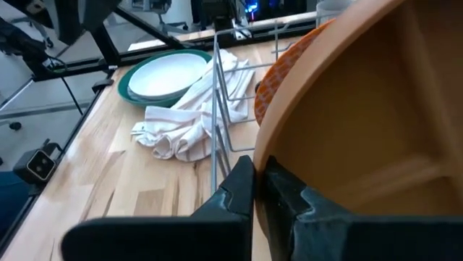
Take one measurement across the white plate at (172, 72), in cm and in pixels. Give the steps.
Physical size ≈ 19.4 cm
Opposite edges: (131, 90), (205, 61)
Apparent size = √((205 - 131)² + (90 - 61)²) = 79 px
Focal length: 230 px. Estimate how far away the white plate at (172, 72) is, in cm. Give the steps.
Depth = focal length · physical size / apparent size = 230 · 19.4 / 79 = 56.5 cm
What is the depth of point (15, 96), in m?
2.423
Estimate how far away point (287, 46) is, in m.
0.686
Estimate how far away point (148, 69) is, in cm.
61.7
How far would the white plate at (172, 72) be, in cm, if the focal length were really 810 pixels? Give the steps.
Depth = focal length · physical size / apparent size = 810 · 19.4 / 79 = 198.9 cm
